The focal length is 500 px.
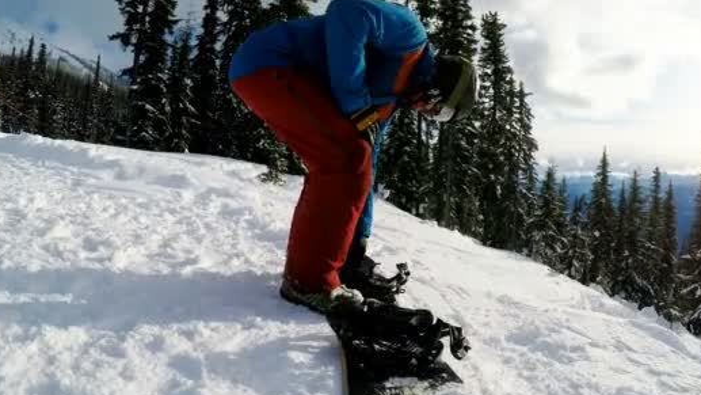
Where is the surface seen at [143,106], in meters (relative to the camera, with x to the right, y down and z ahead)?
(-11.44, -5.03, 27.95)

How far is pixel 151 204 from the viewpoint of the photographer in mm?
4890

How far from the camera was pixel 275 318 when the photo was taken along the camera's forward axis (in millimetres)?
2823

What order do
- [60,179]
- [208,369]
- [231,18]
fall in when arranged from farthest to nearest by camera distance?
[231,18] → [60,179] → [208,369]

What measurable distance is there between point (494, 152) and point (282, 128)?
31478 millimetres

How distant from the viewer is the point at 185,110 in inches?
1351

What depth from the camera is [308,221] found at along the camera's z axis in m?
2.92

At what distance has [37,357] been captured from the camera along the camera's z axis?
2.09m

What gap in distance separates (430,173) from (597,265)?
28.6m

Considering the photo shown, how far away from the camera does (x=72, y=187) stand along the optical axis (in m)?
5.04

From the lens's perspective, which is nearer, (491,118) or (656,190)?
(491,118)

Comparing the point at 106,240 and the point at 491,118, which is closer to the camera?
the point at 106,240

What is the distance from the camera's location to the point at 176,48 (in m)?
29.3

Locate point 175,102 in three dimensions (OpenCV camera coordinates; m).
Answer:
(-11.81, -6.44, 34.13)

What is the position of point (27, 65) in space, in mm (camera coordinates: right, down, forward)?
(-43254, -17698, 68555)

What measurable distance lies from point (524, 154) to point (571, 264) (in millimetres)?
15015

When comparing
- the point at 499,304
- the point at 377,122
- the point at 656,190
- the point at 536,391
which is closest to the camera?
the point at 536,391

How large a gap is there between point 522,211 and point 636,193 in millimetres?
17401

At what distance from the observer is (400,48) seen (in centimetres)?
310

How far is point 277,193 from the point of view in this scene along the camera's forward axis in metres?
8.07

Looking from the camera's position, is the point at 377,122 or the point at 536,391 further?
the point at 377,122

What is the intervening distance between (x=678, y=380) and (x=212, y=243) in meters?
3.46

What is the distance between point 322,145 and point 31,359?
1.68 metres
